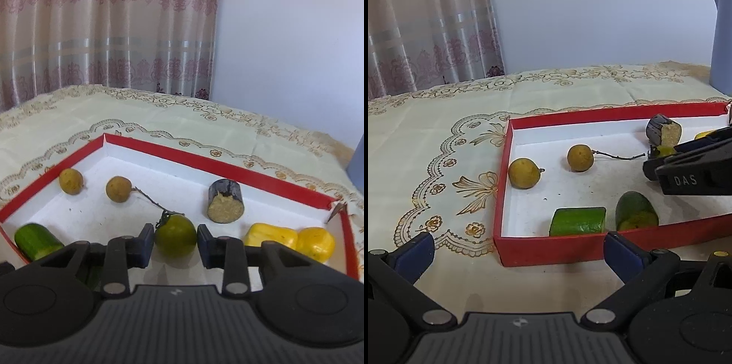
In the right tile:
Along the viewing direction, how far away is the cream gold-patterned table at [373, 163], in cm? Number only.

35

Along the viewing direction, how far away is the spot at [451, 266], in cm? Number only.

20

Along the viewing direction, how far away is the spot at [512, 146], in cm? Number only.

32

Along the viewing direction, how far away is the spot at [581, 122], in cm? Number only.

33

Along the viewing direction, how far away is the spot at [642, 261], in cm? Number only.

10

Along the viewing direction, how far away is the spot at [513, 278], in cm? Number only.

19

